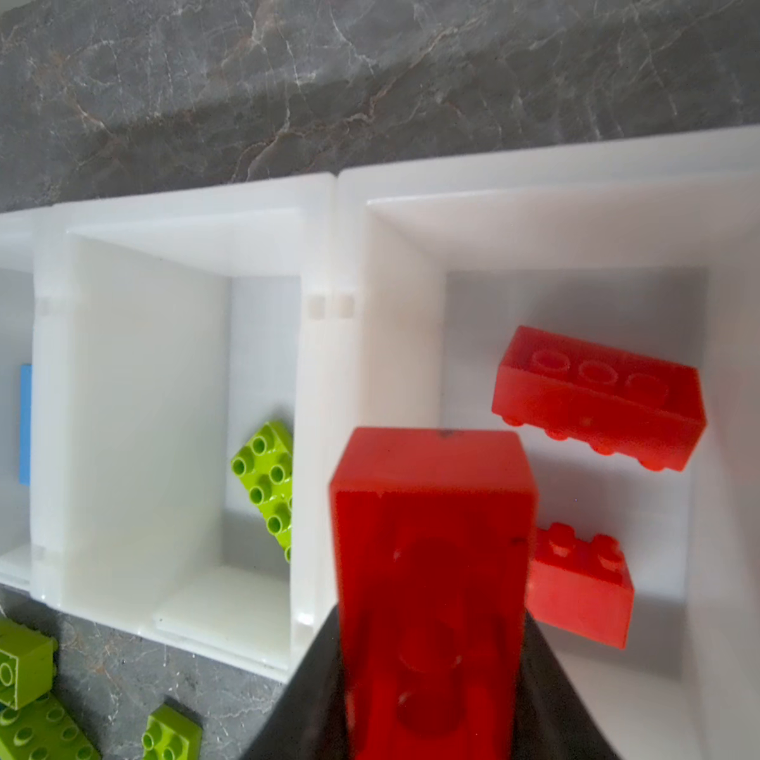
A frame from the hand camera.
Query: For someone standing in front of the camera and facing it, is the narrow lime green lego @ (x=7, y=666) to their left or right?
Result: right
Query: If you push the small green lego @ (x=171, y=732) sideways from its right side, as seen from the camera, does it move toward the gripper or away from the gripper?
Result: away from the gripper
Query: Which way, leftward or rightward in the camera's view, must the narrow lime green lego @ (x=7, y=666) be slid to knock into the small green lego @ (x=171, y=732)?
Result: rightward
